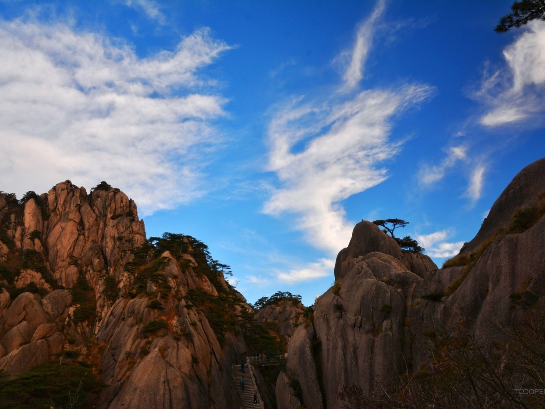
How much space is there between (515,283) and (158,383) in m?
38.2

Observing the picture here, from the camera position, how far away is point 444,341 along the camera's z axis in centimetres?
1211

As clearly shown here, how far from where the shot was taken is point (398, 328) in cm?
2997

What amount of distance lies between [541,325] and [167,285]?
52068mm

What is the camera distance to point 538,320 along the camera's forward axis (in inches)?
453

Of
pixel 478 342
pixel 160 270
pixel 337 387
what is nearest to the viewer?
pixel 478 342

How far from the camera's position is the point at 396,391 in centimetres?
1432

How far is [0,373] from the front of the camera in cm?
4252

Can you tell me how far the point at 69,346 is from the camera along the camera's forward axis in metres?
60.7

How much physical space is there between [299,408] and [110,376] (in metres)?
26.1

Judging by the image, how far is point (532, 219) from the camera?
19.5 meters

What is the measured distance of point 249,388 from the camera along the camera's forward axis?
52.9 metres

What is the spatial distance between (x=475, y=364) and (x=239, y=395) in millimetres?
48119

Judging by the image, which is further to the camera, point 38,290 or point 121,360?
point 38,290

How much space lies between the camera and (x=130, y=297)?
57451 mm

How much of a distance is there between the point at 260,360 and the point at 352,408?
146 feet

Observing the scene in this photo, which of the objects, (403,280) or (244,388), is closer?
(403,280)

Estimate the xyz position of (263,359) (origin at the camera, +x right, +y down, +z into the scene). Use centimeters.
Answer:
(-165, 2725, 6134)

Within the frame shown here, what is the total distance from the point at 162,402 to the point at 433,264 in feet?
125

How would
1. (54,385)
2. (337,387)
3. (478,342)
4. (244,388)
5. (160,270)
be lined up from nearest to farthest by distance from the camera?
(478,342), (337,387), (54,385), (244,388), (160,270)

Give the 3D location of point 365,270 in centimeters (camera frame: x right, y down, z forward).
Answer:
(976, 696, 3645)

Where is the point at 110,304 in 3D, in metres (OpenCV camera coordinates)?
(-34.30, 21.31, 74.13)

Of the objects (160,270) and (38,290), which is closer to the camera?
(160,270)
